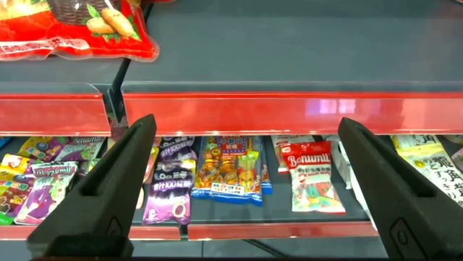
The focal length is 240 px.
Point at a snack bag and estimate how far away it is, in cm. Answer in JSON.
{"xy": [307, 159], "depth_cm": 58.1}
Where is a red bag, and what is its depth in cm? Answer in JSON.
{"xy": [82, 29], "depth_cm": 21.3}
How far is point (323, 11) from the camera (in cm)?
28.3
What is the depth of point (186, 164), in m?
0.576
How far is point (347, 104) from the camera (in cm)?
20.9
